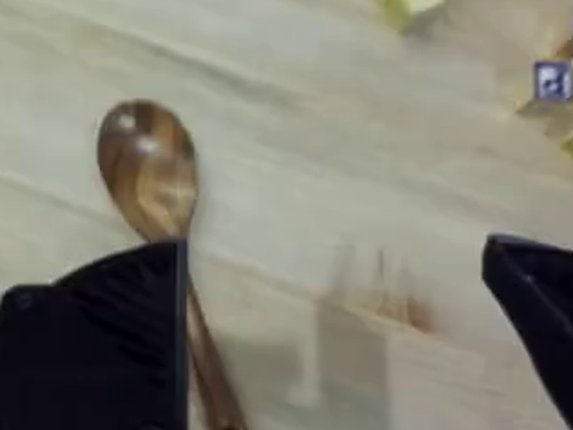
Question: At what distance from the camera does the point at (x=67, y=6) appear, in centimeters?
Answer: 48.6 centimeters

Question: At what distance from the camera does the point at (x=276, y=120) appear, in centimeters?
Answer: 49.4 centimeters

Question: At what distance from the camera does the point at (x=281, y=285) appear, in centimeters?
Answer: 46.2 centimeters

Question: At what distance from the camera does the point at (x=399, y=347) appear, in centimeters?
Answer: 46.5 centimeters

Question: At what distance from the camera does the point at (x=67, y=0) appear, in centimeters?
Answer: 48.7 centimeters

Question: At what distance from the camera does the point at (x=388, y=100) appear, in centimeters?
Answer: 51.6 centimeters

